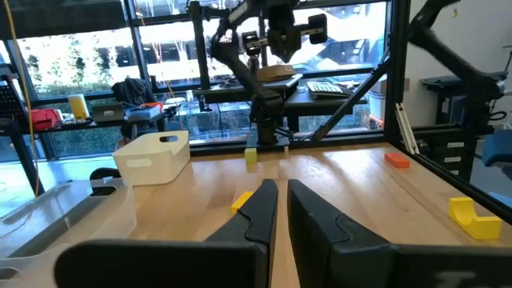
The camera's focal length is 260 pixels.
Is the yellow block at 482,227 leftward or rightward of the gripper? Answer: Right for the yellow block at 482,227.
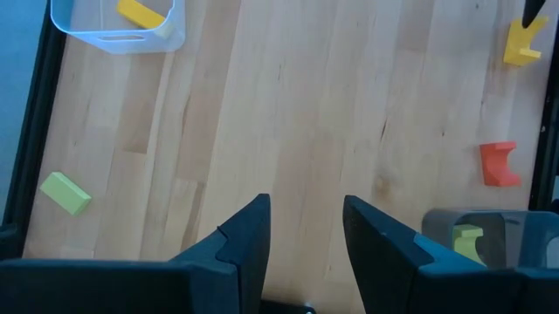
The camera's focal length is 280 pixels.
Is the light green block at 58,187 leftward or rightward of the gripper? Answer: Left for the light green block at 58,187.
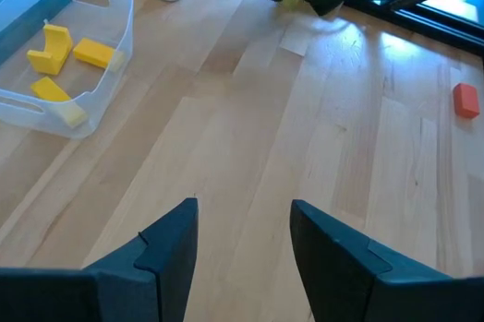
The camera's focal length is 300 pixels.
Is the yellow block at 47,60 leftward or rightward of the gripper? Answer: Left for the yellow block at 47,60.
